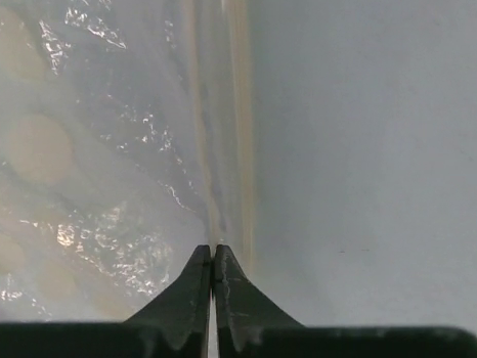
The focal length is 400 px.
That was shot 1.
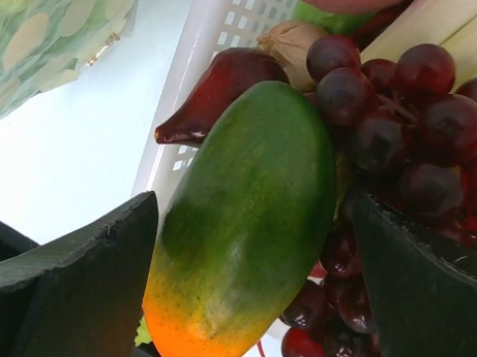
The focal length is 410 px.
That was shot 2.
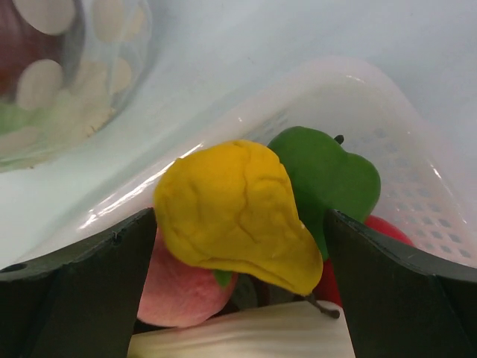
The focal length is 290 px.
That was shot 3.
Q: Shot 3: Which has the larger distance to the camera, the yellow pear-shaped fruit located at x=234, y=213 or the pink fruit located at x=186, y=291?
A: the pink fruit
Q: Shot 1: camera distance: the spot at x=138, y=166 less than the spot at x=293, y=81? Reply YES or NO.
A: NO
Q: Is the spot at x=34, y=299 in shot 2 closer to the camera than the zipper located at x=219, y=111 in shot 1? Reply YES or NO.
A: YES
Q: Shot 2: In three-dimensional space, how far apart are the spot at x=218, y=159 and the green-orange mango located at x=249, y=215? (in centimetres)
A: about 2 centimetres
